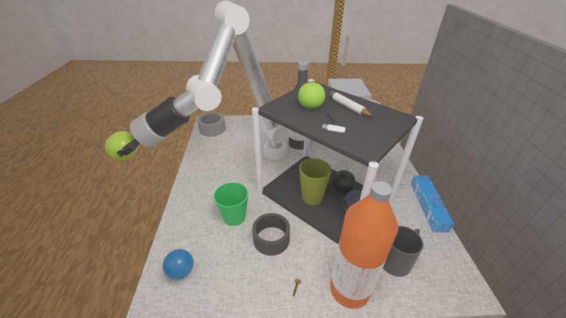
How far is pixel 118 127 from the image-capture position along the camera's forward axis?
2.544 metres

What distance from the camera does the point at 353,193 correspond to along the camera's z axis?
79.6cm

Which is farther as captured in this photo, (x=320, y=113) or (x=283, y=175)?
(x=283, y=175)

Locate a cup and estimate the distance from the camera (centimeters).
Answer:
(230, 199), 78.5 centimeters

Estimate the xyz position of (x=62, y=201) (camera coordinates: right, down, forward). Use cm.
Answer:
(-143.2, 27.7, 185.6)

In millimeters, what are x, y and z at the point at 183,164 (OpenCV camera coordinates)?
(-333, 18, 958)

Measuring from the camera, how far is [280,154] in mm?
972

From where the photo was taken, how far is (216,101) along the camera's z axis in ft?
2.149

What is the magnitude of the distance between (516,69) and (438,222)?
17.03 inches

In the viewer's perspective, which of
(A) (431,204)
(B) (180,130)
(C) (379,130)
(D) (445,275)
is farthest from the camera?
(B) (180,130)

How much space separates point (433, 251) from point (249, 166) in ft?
1.897

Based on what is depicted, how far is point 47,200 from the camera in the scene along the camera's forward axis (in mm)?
1864

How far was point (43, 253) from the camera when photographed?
1562mm

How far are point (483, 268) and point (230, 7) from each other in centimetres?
99.5

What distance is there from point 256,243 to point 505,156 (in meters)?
0.692

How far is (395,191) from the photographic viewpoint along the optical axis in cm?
79.8

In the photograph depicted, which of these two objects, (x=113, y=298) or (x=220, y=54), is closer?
(x=220, y=54)

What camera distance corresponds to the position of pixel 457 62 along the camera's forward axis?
37.28 inches
